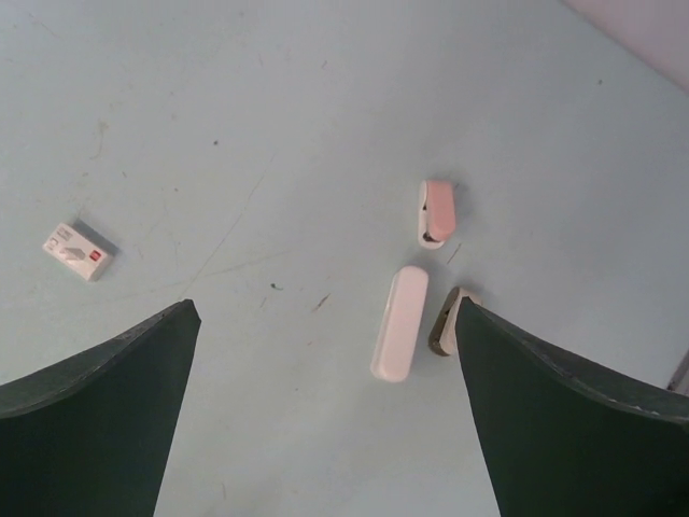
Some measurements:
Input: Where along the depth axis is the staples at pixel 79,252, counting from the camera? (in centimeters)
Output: 41.9 centimeters.
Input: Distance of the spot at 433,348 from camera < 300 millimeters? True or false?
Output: False.
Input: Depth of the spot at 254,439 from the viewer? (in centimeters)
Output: 42.2 centimeters.
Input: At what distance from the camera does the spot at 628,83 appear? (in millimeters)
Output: 519 millimeters.
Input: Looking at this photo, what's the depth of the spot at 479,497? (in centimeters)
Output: 43.9 centimeters.
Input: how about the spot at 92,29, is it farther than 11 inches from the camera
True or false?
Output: True.
